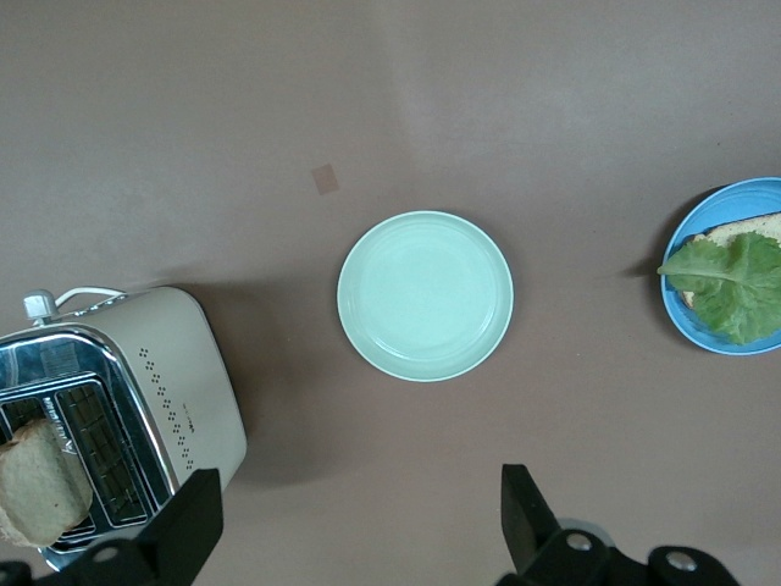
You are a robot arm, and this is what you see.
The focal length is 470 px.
Pushing the toaster rightward: does that bring it nearer the image centre?

yes

Which way should the toaster slide to reach the nearer side edge of the photo, right or left?

left

